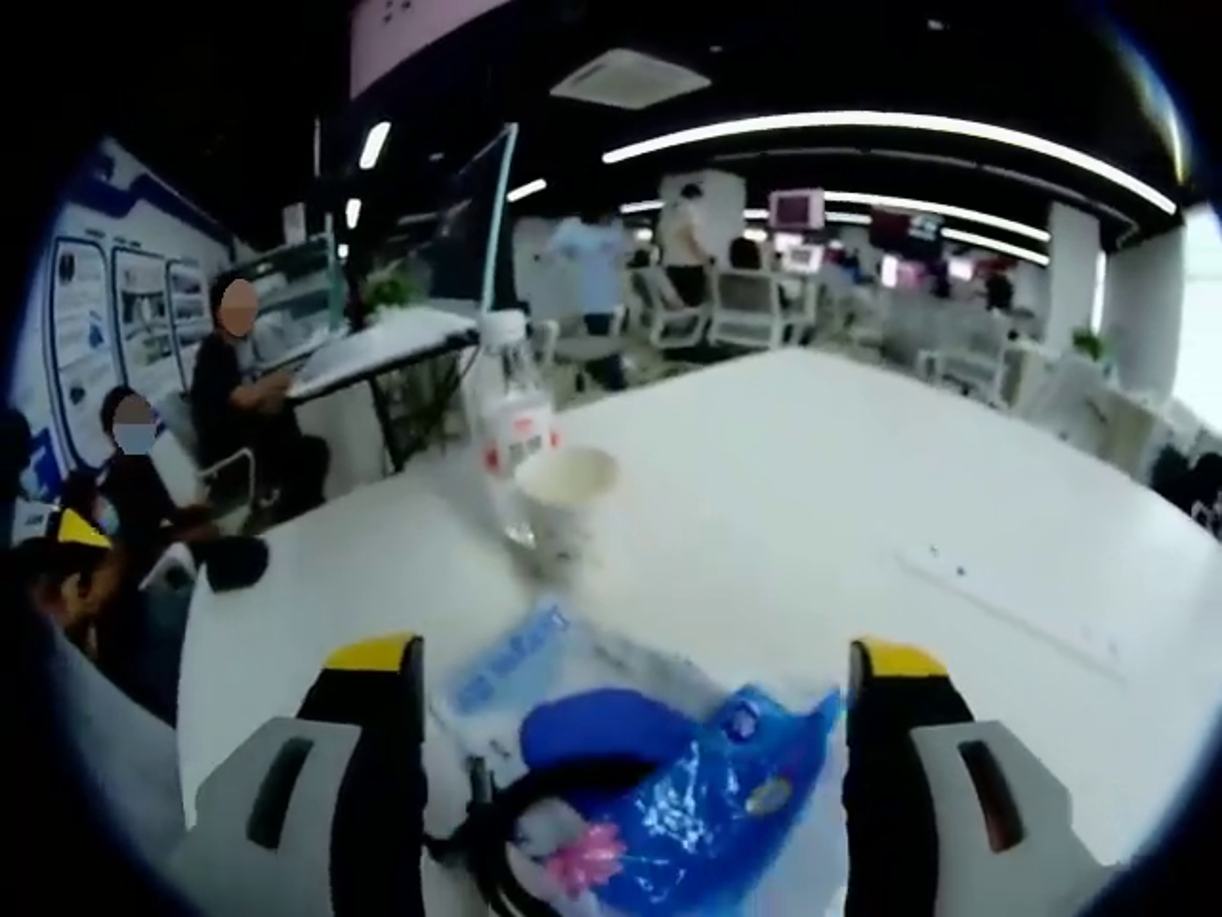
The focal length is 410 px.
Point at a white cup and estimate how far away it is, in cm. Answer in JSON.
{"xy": [566, 482], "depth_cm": 27.2}
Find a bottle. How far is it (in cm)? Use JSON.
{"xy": [510, 400], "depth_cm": 26.1}
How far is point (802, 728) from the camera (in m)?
0.133
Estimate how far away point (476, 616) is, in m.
0.253
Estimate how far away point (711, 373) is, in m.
0.710
